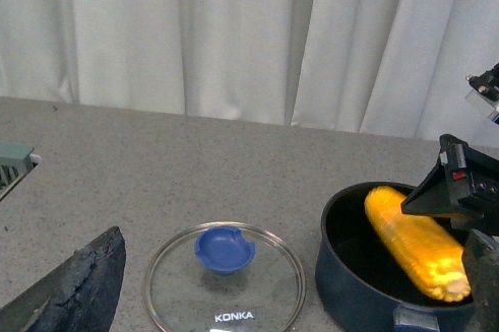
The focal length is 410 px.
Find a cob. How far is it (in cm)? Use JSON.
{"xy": [427, 252], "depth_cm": 33.3}
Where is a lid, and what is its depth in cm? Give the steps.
Location: (226, 283)
Endpoints: (145, 288), (304, 288)
Size in the image = 304 - 145 = 159 px
True size ~ 16.3 cm
Depth = focal length * true size / size in the image = 410 * 16.3 / 159 = 42.0 cm
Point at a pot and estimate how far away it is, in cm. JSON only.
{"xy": [366, 290], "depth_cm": 33.2}
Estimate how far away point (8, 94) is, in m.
0.765
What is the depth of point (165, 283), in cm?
41.8
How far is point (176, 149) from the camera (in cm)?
64.5
